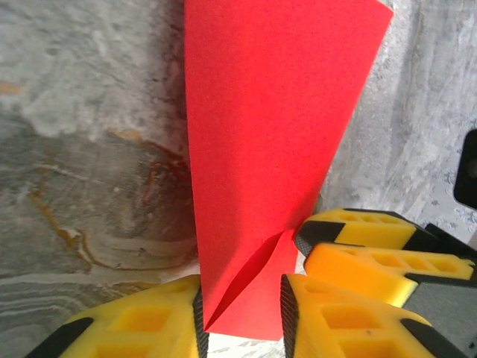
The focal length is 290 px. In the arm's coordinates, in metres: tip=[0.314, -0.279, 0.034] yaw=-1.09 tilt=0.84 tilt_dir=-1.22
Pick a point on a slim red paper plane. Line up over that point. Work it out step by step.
Slim red paper plane: pixel (277, 70)
Where the gripper would land: (219, 269)
Gap right in the image ≈ 0.029 m
Gap up in the image ≈ 0.060 m
Image right, in the arm's axes = (cos(yaw), sin(yaw)) = (cos(-1.09), sin(-1.09)) = (0.462, -0.887)
Image up, in the arm's axes = (-sin(yaw), cos(yaw)) = (0.887, 0.462)
Move = gap right × image right + gap up × image up = 0.029 × (0.462, -0.887) + 0.060 × (0.887, 0.462) = (0.067, 0.002) m
Target = tip + move = (0.314, -0.279) + (0.067, 0.002) = (0.381, -0.277) m
Length of the move = √(0.067² + 0.002²) = 0.067 m
Lined up already (within 0.02 m)? 0.067 ≥ 0.02, so no
